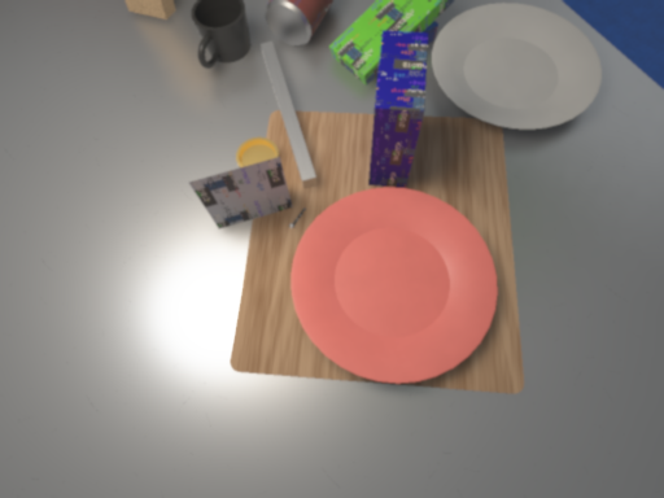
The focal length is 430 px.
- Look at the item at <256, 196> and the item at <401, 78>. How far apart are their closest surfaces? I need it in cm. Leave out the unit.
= 10
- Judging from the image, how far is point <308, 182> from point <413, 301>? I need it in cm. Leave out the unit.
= 20
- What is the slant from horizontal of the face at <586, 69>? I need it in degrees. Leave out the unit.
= 24
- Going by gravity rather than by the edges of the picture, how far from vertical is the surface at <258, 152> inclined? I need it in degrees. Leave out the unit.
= 89
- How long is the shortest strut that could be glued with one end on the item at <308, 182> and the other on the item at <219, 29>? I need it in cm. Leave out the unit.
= 2
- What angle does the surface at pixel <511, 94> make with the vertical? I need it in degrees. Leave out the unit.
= 90
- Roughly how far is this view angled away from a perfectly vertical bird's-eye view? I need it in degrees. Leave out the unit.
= 22
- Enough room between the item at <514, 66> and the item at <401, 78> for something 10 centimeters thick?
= nope
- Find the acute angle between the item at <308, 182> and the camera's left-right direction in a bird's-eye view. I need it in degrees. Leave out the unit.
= 74
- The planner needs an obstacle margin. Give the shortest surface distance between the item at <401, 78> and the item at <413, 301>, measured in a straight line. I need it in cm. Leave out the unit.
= 1
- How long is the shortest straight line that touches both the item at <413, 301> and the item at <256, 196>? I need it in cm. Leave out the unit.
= 4
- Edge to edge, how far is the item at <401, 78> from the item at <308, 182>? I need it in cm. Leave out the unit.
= 7
